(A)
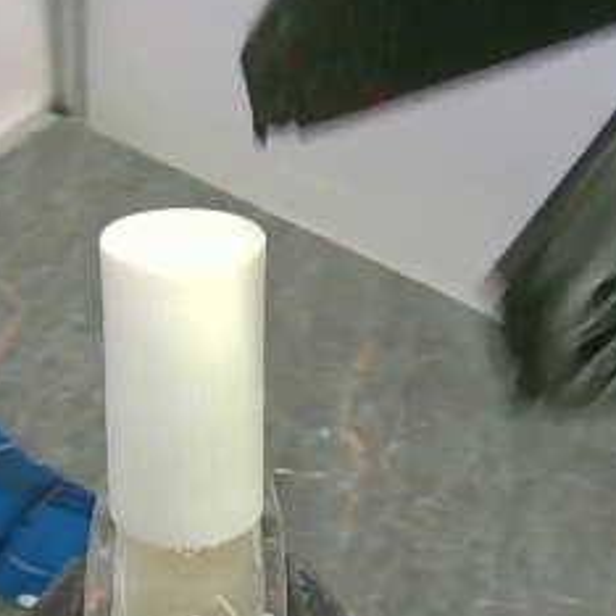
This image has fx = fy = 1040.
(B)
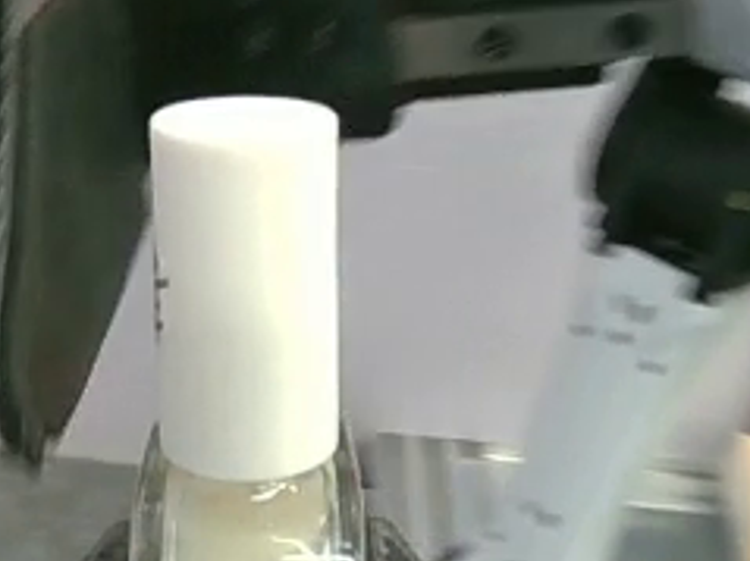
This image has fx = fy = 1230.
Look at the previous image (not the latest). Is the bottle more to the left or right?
Left
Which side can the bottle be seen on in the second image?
Left
